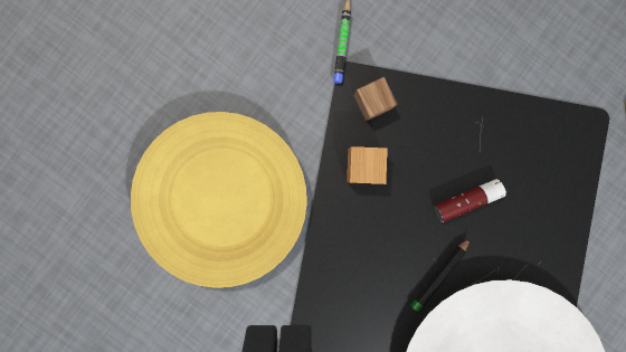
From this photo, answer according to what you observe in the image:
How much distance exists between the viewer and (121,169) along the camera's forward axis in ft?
1.37

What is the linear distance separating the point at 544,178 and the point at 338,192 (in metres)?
0.20

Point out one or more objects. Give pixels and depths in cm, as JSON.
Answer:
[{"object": "cube", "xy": [367, 165], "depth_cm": 38.4}, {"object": "pen", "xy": [342, 43], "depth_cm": 40.8}, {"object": "plate", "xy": [218, 199], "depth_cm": 41.4}, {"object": "block", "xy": [375, 98], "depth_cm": 38.9}, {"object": "battery", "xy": [470, 200], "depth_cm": 40.0}]

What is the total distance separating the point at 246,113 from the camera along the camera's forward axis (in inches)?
16.46

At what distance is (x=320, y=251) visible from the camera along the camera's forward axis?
0.42 metres

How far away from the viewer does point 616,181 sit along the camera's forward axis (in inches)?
16.58

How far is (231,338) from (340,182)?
0.610 ft

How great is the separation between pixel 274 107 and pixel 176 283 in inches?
7.78

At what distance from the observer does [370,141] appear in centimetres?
41.7

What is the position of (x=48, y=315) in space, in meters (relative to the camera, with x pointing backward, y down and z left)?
(-0.416, 0.137, 0.258)

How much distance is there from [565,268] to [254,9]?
39.9 cm

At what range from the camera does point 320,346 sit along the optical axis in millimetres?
416

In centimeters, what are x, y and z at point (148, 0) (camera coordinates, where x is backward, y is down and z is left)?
(-41.7, -17.3, 16.3)

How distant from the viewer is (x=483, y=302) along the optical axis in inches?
15.93

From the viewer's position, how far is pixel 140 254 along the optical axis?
0.42m
